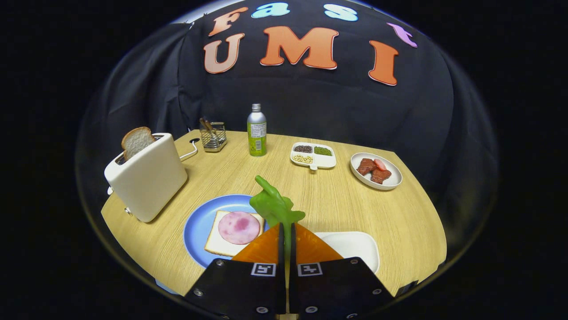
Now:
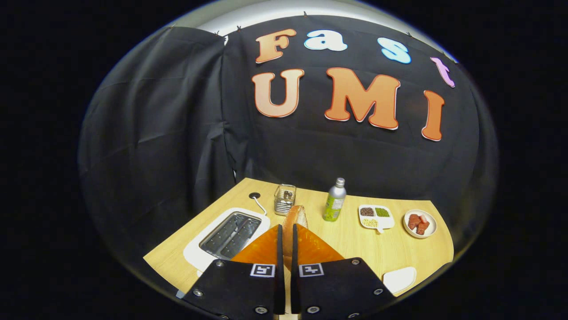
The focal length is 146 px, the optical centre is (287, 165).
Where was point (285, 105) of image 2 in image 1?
[227, 61]
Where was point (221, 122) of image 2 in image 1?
[176, 86]
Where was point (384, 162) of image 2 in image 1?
[325, 102]
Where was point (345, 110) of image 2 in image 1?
[278, 56]
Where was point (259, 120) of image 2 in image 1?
[208, 78]
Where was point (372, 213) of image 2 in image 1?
[308, 150]
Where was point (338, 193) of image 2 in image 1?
[255, 118]
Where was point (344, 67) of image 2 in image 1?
[281, 25]
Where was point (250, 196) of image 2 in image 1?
[190, 141]
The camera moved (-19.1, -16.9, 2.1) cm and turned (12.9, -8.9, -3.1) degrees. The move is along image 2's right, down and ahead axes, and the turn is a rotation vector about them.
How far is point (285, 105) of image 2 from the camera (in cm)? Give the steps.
Same point in image 1: (227, 61)
Lens distortion: too large to triangulate
Estimated depth ≈ 70.8 cm
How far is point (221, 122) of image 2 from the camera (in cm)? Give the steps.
Same point in image 1: (176, 86)
Lens distortion: too large to triangulate
Estimated depth ≈ 85.2 cm
